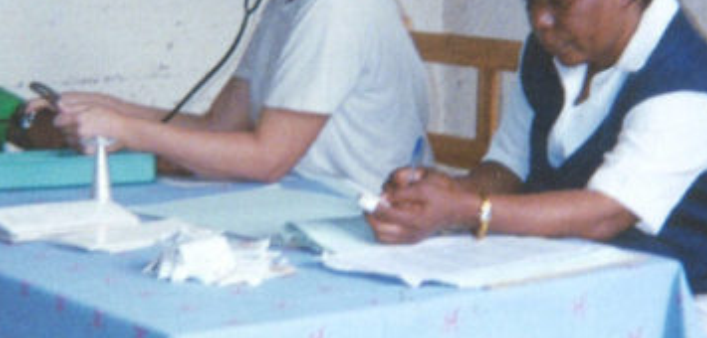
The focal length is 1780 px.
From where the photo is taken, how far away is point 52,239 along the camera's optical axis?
2406 millimetres

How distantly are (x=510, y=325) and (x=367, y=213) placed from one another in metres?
0.31

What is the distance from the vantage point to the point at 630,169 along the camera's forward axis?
2.50m

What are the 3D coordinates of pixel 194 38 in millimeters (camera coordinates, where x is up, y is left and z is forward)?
(321, 392, 4351)

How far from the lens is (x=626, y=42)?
264 centimetres

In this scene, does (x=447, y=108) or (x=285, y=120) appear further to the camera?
(x=447, y=108)

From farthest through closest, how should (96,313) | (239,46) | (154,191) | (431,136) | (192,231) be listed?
(239,46)
(431,136)
(154,191)
(192,231)
(96,313)

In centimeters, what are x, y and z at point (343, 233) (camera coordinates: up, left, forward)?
(-9, 1, 242)

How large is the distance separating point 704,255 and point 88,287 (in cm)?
100

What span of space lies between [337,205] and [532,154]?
39cm

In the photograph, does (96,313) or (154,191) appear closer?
(96,313)

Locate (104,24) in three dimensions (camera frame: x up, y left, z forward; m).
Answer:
(0.34, 0.59, 4.20)

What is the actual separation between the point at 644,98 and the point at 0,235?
93cm

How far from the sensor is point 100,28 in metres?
4.20

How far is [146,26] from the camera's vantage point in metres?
4.27

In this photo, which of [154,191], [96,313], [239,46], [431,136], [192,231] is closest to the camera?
[96,313]

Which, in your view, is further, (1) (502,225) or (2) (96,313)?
(1) (502,225)

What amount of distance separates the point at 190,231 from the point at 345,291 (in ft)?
1.10

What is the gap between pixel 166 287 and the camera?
83.6 inches

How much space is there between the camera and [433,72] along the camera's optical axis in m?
4.90

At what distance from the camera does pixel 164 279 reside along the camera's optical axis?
216cm

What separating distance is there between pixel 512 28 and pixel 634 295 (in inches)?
93.7

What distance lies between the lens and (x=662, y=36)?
2608mm
